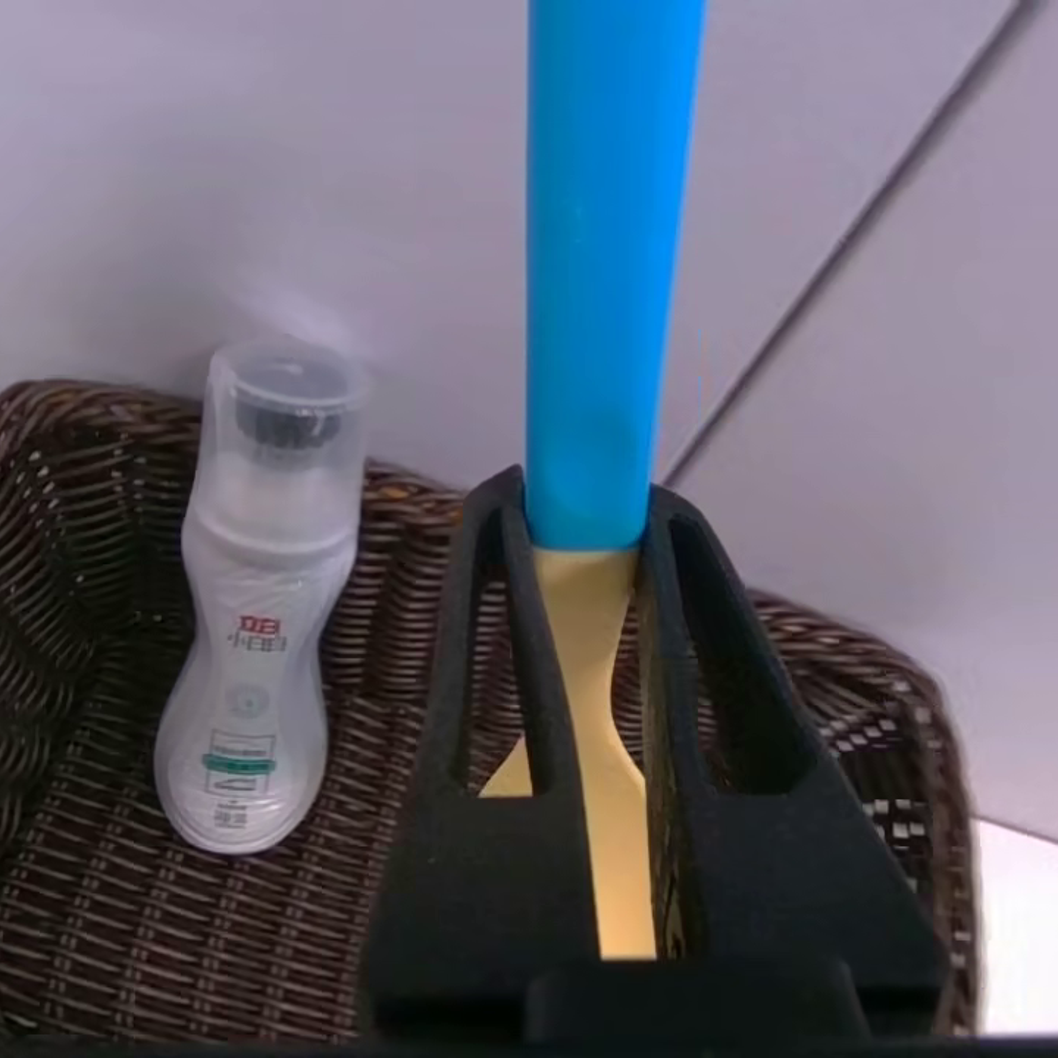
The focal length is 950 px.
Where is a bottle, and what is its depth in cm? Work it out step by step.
Position in the image: (271, 519)
Edge pixels: (192, 588), (331, 608)
Apparent size = √((331 - 192)² + (608 - 588)²) = 140 px
Real size ≈ 3.5 cm
Depth = focal length · real size / apparent size = 950 · 3.5 / 140 = 23.8 cm
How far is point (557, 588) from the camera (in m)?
0.125
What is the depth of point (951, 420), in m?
0.218
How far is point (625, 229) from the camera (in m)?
0.093
